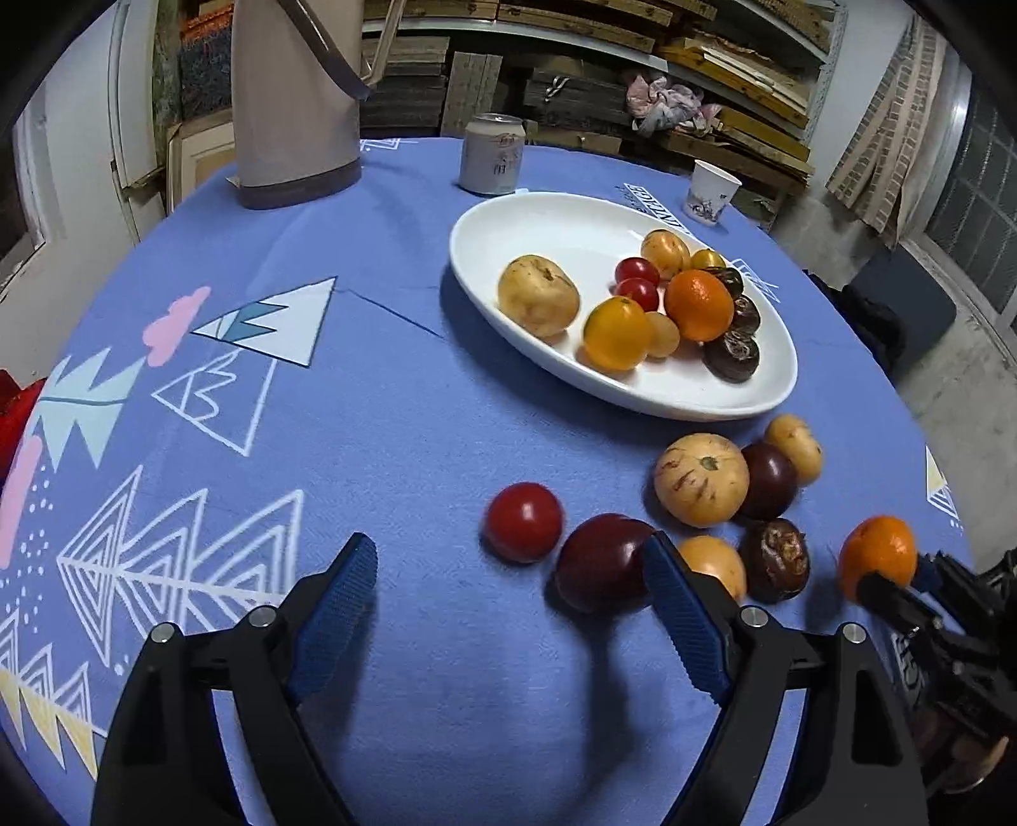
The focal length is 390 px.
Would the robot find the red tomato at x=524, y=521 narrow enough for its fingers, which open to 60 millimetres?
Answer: yep
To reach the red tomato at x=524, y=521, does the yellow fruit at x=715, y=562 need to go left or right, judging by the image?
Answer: left
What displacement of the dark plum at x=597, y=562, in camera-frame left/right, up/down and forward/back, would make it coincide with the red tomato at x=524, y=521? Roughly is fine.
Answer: 23 millimetres to the left, 11 millimetres up and 15 millimetres forward
